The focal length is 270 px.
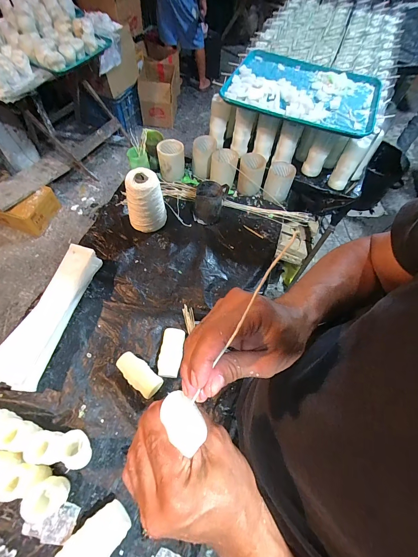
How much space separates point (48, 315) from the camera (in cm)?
67.8

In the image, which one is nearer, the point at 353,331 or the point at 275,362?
the point at 275,362

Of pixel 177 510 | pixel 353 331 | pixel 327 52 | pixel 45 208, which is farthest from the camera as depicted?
pixel 45 208

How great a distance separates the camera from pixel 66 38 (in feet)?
5.501

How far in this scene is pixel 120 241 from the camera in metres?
0.867

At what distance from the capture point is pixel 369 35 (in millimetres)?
1084

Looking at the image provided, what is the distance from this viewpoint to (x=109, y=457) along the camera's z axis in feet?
1.948

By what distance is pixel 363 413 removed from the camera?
21.9 cm

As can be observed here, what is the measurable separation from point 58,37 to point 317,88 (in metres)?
1.766

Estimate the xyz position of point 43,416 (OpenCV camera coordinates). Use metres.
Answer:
(-0.383, 0.319, 0.621)

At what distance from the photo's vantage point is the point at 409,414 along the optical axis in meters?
0.189

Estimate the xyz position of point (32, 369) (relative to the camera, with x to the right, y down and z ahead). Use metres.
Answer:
(-0.426, 0.220, 0.647)

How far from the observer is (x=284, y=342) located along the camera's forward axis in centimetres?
22.8

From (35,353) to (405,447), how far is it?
73.4cm

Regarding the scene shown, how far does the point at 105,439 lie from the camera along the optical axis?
61.1 centimetres

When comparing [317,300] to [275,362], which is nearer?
[275,362]

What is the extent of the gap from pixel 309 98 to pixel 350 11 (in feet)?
2.669

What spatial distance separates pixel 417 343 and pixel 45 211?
2140mm

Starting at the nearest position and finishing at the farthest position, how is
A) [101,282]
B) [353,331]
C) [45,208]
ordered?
[353,331]
[101,282]
[45,208]

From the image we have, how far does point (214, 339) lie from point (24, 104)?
2.347 metres

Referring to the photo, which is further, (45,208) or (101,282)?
(45,208)

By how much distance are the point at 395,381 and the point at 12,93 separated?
1991 millimetres

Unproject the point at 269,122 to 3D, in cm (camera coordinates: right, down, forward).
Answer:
(19.5, -50.6, 86.6)
